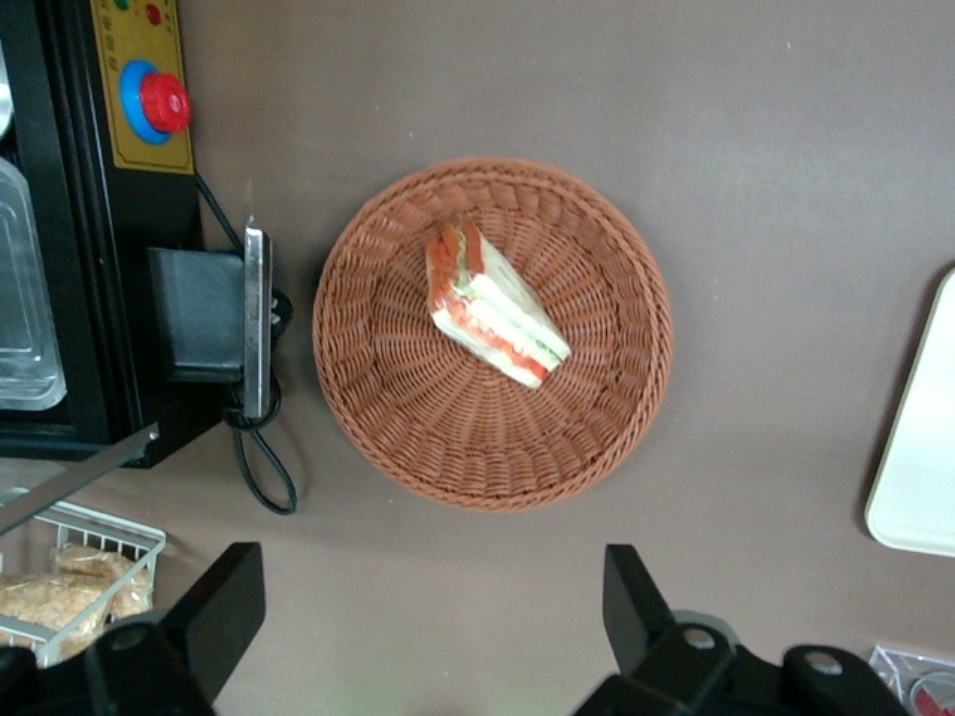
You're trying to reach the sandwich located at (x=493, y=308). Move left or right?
Going by the photo, right.
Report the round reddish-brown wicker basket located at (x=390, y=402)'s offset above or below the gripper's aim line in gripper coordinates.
Move the gripper 4.3cm down.
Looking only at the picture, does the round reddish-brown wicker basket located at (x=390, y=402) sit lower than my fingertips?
No.
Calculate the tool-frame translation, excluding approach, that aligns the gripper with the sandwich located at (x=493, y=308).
Move the gripper 2.1cm right and 5.2cm up.
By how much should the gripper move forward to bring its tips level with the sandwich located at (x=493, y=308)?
The sandwich located at (x=493, y=308) is 24.1cm ahead.
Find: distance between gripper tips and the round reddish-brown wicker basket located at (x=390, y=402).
The gap is 38.2cm.
